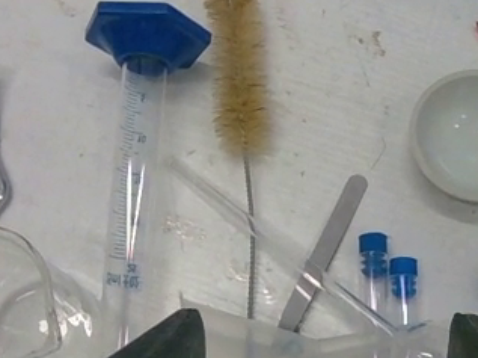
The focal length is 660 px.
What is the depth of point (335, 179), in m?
0.313
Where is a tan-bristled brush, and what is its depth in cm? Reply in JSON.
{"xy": [242, 123], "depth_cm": 30.2}
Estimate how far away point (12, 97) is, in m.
0.321
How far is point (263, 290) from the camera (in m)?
0.295
